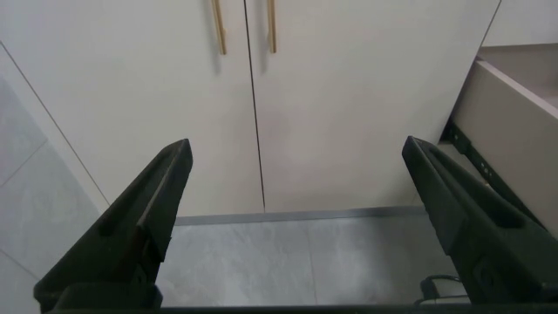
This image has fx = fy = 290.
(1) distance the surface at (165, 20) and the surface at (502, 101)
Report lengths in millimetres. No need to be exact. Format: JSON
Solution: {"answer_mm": 552}
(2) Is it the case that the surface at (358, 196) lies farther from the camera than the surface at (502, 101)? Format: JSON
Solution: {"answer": true}
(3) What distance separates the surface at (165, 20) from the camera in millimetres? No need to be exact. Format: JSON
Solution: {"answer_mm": 421}
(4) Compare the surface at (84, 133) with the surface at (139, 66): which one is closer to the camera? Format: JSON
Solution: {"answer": "surface at (139, 66)"}
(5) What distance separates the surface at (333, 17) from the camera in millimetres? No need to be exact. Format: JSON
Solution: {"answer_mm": 436}
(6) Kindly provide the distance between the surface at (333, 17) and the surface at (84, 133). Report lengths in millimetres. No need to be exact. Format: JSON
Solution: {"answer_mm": 497}
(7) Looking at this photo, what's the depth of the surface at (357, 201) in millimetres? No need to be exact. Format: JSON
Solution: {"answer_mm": 745}
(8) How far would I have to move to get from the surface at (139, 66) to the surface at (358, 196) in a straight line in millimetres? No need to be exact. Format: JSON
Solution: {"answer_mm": 569}
